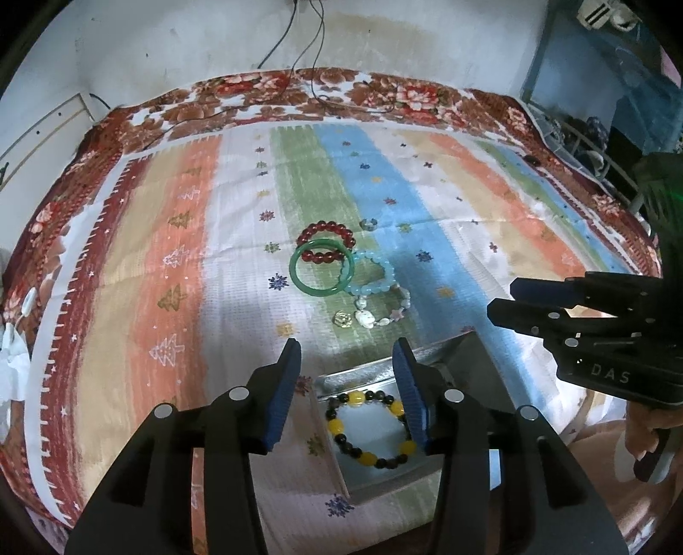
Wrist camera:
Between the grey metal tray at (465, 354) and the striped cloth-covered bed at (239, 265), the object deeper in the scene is the striped cloth-covered bed.
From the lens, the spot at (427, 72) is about 0.840 m away.
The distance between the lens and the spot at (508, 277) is 0.336 m.
